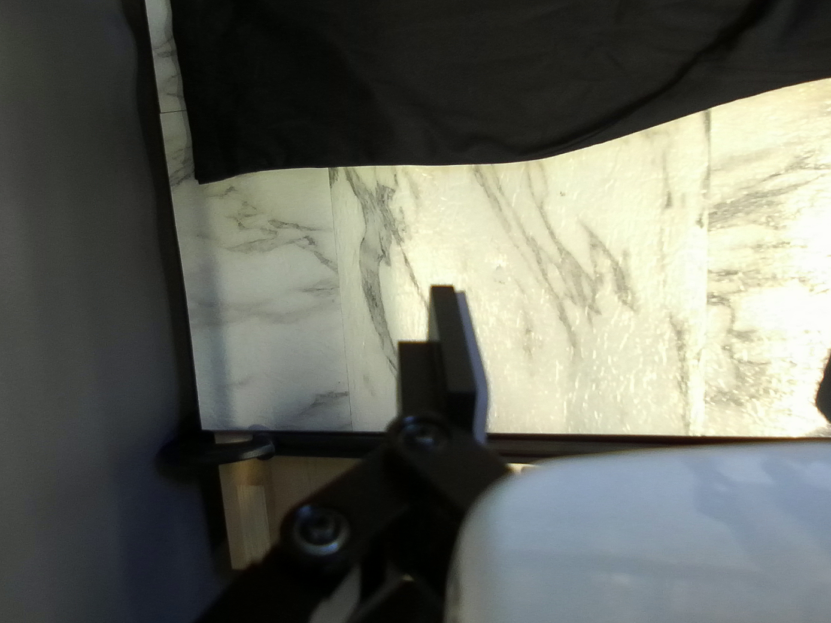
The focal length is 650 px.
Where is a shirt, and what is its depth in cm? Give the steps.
Pixel: (515, 73)
Endpoints: (183, 79), (816, 79)
Apparent span = 816 − 183 = 633 px
Actual span ≈ 50.5 cm
Depth = focal length × actual span ÷ apparent span = 650 × 50.5 ÷ 633 = 51.9 cm
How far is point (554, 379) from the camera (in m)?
0.562
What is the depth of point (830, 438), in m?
0.517
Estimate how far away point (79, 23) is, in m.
0.530
